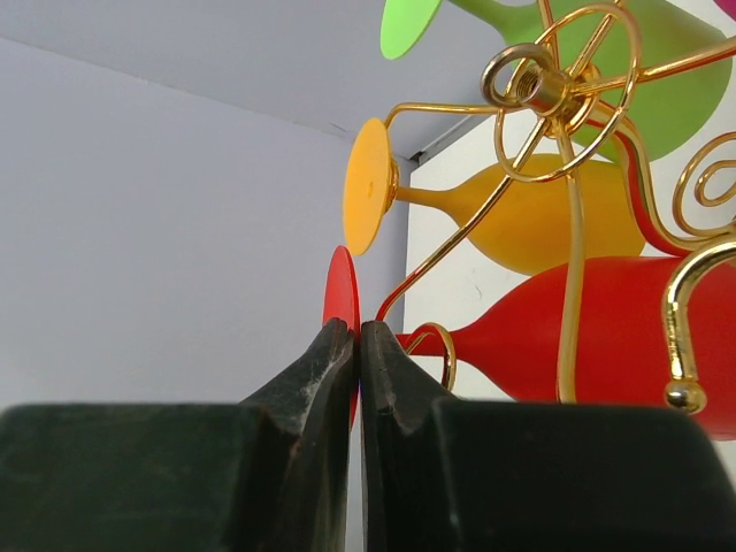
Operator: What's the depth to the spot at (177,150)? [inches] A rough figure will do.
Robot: 28 inches.
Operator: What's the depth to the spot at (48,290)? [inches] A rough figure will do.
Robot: 24 inches.
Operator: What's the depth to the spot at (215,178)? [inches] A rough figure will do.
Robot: 29 inches.
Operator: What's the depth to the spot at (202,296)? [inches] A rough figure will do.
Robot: 27 inches.
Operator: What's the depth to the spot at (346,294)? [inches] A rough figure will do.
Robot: 6 inches.
